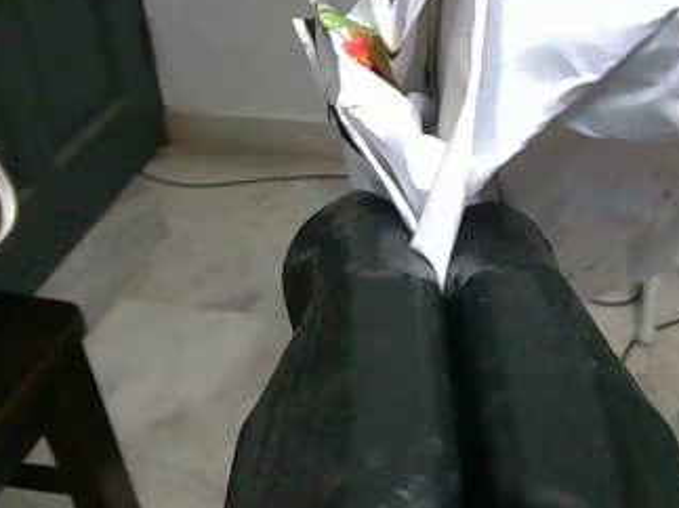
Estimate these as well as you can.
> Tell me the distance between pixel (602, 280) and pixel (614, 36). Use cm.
4.4 cm or so.
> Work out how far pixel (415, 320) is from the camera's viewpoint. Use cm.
Pixel (415, 320) sits about 6.8 cm away.
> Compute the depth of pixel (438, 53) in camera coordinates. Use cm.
I'd say 10.2 cm.
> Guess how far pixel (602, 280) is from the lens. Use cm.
The depth is 12.4 cm.
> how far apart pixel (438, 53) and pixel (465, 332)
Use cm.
Estimated: 4.5 cm.
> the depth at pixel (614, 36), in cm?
9.1 cm.
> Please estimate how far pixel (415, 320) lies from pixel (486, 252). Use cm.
Roughly 1.5 cm in a straight line.
